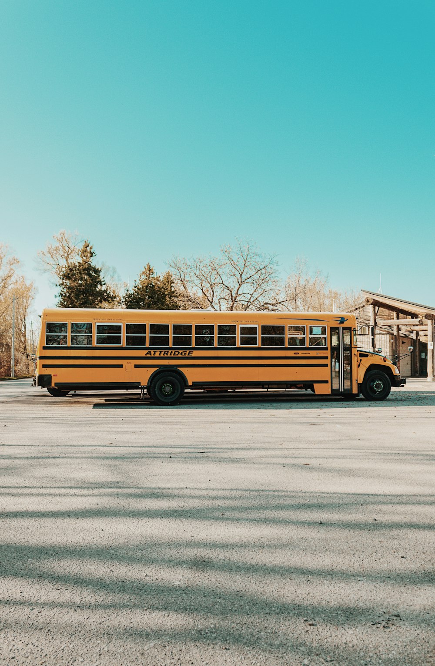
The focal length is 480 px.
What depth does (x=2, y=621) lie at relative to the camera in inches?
97.9

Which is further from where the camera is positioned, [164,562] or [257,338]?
[257,338]

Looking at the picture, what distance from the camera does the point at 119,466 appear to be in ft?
19.8

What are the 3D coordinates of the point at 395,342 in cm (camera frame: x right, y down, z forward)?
(1106, 61, 2956)

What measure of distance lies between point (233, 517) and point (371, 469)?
257 cm

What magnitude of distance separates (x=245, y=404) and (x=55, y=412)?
5628 millimetres

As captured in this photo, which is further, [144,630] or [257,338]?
[257,338]

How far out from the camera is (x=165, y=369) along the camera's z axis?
47.0 feet

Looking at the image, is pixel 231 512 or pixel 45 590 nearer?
pixel 45 590

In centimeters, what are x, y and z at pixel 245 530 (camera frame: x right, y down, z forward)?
(22, 157, 378)

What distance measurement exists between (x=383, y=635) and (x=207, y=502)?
2.36 m

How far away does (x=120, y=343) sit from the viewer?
14188 millimetres

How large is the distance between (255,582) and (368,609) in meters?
0.66

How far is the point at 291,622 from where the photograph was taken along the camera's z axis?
8.11ft

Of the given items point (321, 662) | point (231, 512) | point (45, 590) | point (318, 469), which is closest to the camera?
point (321, 662)

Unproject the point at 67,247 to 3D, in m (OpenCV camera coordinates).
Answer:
(-14.12, -8.03, 44.72)

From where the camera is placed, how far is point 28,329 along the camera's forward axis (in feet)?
183

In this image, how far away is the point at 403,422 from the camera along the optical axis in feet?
34.8

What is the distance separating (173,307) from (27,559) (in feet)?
134

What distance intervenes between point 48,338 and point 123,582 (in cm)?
1191

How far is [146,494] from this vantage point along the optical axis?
15.7 ft

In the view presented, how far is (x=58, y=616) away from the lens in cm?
252

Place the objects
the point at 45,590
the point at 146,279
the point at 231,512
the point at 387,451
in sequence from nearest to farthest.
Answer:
the point at 45,590, the point at 231,512, the point at 387,451, the point at 146,279
